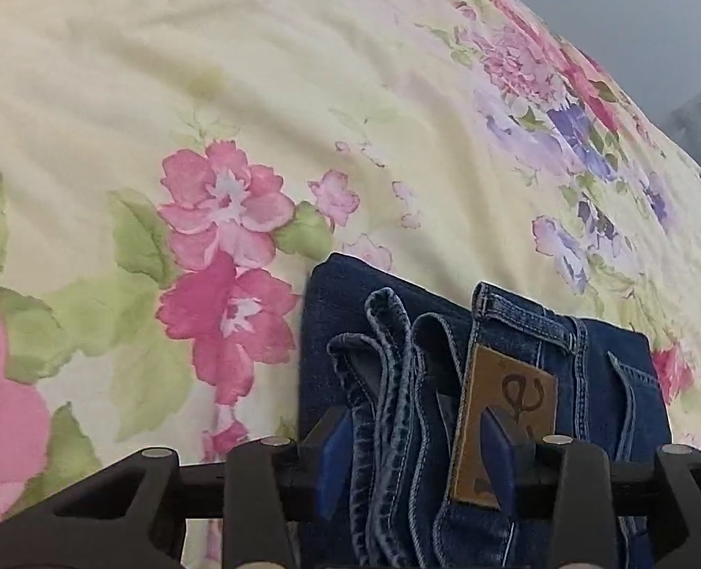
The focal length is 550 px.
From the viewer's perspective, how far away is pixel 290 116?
0.30 meters

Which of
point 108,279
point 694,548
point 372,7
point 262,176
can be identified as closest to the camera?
point 694,548

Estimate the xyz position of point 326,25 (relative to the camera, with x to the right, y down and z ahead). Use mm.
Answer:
(-22, -188, 370)

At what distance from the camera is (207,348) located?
0.709 ft

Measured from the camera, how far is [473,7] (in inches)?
21.59

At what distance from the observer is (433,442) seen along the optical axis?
0.23 m

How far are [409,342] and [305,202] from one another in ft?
0.31

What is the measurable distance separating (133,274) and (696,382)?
1.679ft

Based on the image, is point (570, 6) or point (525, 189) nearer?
point (525, 189)

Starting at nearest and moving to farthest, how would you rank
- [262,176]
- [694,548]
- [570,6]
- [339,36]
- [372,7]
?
[694,548]
[262,176]
[339,36]
[372,7]
[570,6]

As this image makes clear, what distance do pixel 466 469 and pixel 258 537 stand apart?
164 millimetres

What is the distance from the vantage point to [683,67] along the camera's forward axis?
5.675 ft

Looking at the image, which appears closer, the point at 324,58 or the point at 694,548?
the point at 694,548

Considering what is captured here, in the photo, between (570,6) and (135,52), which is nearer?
(135,52)

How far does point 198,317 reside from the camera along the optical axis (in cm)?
22.0

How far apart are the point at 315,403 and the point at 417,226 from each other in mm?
138

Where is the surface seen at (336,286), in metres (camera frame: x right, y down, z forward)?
(-0.007, 0.001, 0.263)

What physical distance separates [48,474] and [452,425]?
0.17 m

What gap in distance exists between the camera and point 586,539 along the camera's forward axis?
0.07m

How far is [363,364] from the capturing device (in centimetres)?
24.3

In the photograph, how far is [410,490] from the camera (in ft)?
0.70

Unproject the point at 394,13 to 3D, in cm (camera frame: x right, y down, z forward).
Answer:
(3.3, -24.0, 44.4)

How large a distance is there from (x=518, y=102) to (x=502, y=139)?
95 millimetres
